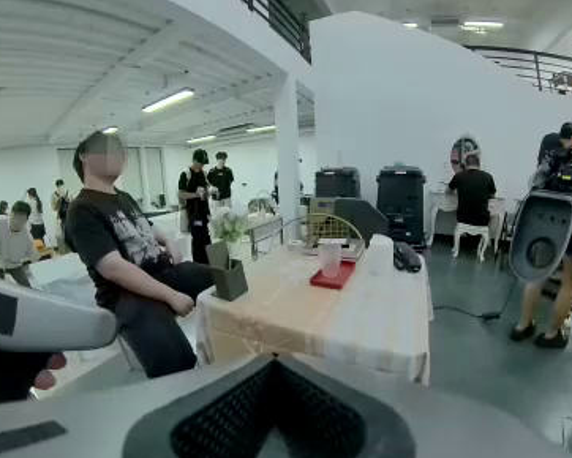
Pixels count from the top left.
depth from camera for the point at pixel (x=335, y=281)
Use m. Digits only.
0.70
Find the distance between the spot at pixel (x=441, y=142) and the camera. Use m. Digits only.
2.95
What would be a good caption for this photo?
A person in dark clothes sits beside a cloth-covered table in a busy white-walled room.
How far from the spot at pixel (x=410, y=62) is the point at pixel (x=335, y=281)? Use m. Digits only.
3.76
Roughly how far is the spot at pixel (x=441, y=142) from the spot at pixel (x=466, y=169) in the actual scene? Use m. Digits only.
0.71
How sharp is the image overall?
Somewhat soft and low-resolution
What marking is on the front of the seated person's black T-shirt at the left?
The shirt has a pale, light-coloured graphic print on its front.
